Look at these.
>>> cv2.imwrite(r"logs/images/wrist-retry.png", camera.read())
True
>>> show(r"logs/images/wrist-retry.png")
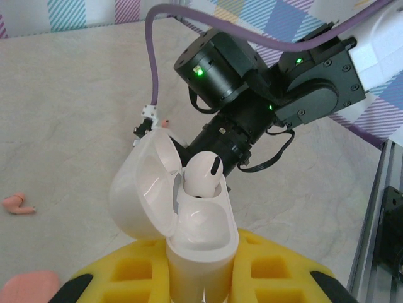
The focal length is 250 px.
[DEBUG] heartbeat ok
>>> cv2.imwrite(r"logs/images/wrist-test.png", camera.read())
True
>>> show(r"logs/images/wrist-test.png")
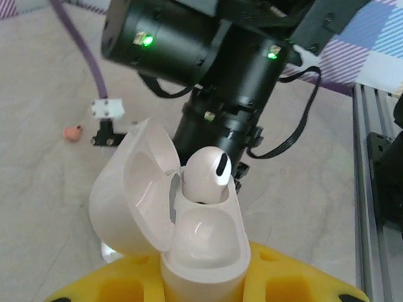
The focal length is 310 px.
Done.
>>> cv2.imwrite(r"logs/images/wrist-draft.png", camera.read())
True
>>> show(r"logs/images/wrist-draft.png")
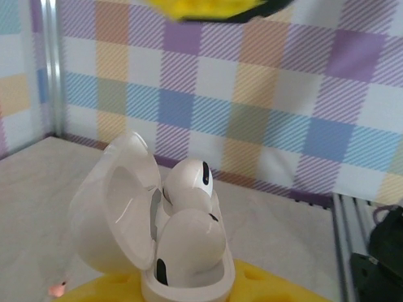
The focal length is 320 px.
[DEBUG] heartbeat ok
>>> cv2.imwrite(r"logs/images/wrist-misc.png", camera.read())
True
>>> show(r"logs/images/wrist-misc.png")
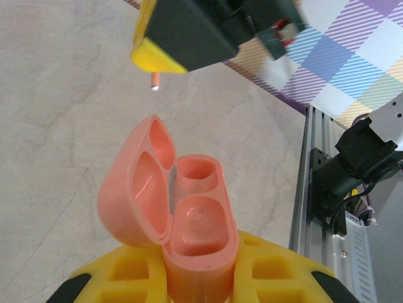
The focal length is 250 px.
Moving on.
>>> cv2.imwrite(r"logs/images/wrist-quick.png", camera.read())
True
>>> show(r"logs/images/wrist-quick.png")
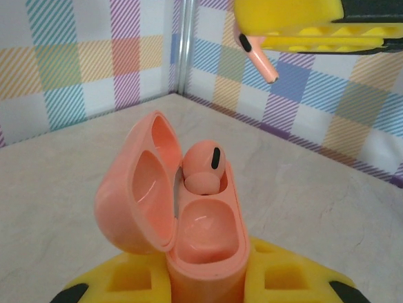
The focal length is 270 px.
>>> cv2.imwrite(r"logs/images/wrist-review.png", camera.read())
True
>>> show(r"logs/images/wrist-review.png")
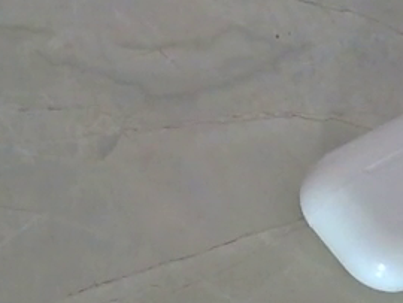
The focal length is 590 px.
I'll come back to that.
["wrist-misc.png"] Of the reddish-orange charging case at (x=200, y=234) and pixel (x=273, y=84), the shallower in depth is the reddish-orange charging case at (x=200, y=234).
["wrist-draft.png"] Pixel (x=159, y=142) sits 32.5 inches from the camera.
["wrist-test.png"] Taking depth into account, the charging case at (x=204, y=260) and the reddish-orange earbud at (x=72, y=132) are 13.7 inches apart.
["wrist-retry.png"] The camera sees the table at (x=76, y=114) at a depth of 15.4 inches.
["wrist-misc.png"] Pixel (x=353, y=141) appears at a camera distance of 15.1 inches.
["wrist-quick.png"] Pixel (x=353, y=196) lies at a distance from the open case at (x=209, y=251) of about 21.2 inches.
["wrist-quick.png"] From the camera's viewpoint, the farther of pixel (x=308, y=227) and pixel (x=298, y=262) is pixel (x=308, y=227).
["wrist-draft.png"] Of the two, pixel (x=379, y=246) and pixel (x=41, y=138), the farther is pixel (x=41, y=138).
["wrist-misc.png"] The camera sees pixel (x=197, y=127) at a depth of 17.1 inches.
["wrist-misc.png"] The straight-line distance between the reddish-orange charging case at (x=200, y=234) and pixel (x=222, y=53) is 4.4 inches.
